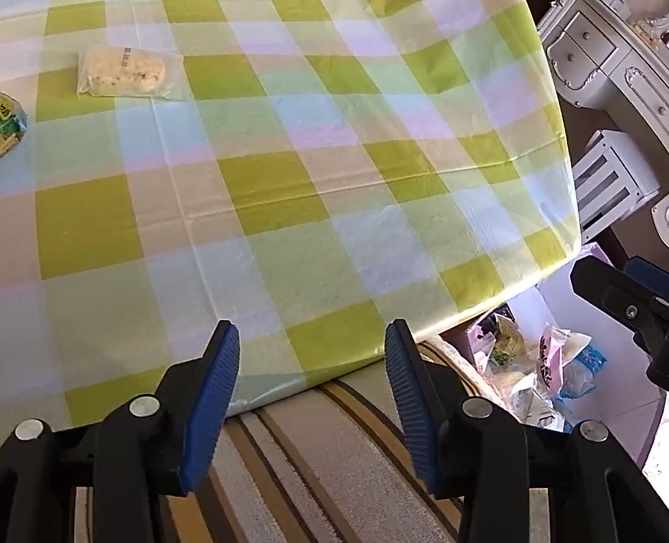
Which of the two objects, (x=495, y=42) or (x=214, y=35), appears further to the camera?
(x=495, y=42)

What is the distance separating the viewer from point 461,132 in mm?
348

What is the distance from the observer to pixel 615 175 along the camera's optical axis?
962 mm

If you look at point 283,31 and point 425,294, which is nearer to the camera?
point 425,294

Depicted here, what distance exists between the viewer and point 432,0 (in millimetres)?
351

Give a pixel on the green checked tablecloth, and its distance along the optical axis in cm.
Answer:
(246, 73), 27.5 cm

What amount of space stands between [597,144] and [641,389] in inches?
34.80

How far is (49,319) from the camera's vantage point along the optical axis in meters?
0.151

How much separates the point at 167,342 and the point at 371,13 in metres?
0.389

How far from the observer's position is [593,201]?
41.59 inches

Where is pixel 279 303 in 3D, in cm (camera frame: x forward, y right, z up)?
(20.4, -2.8, -1.6)

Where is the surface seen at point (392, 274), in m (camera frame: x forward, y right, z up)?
(0.240, 0.035, -0.002)

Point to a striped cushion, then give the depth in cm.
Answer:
[312,516], 12.8 cm

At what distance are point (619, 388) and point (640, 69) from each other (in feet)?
3.696

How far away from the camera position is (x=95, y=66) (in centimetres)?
20.1

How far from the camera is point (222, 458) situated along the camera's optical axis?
148 millimetres

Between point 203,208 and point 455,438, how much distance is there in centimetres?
17.9

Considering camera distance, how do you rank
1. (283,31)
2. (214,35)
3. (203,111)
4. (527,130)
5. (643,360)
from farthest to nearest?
1. (643,360)
2. (527,130)
3. (283,31)
4. (214,35)
5. (203,111)

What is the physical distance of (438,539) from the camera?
0.125 metres
